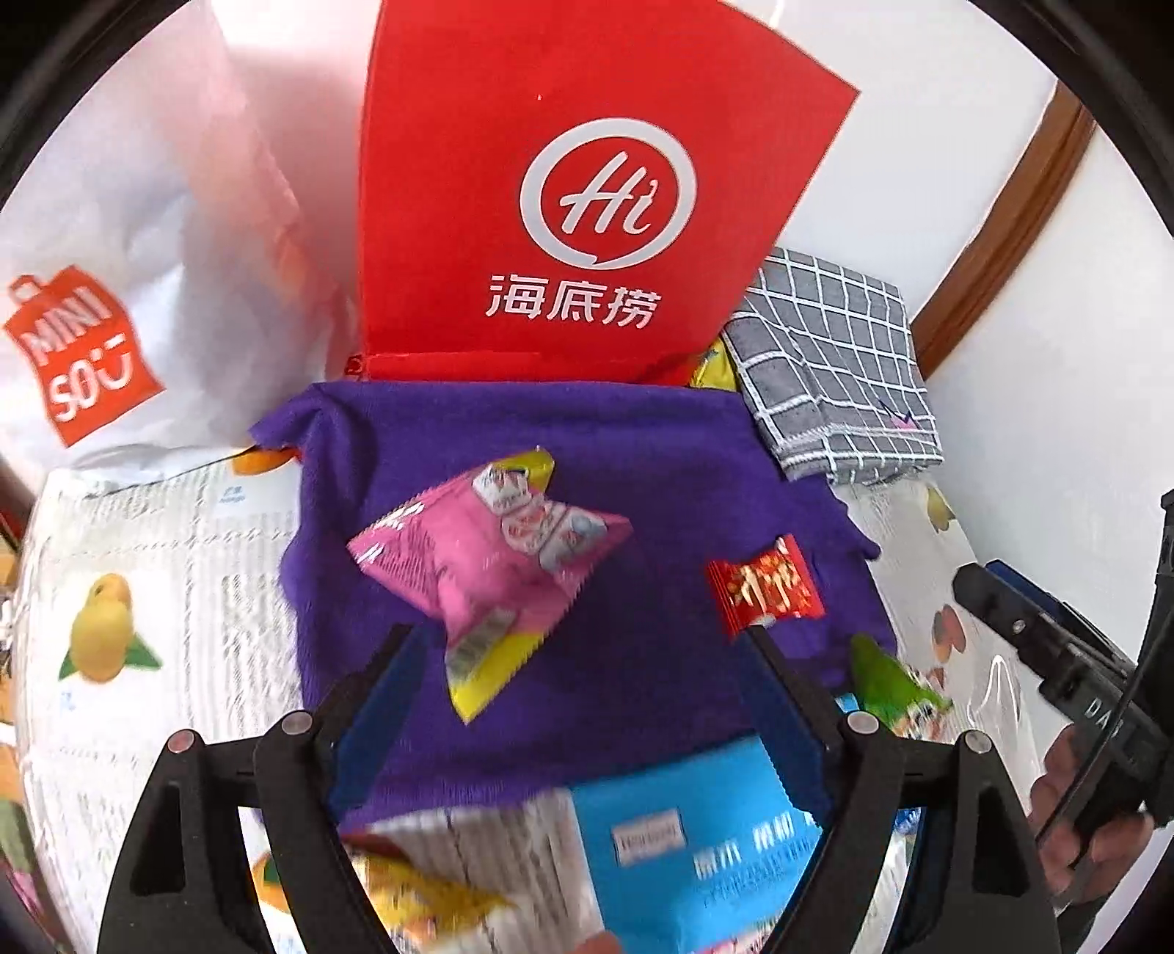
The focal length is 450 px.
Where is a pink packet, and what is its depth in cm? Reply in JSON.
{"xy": [483, 551], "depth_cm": 16.2}
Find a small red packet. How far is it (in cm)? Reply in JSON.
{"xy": [764, 591], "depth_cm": 24.1}
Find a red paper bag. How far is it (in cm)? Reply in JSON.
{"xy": [580, 177], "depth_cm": 15.7}
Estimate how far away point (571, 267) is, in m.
0.203
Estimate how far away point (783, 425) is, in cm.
28.5
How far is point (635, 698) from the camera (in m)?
0.208
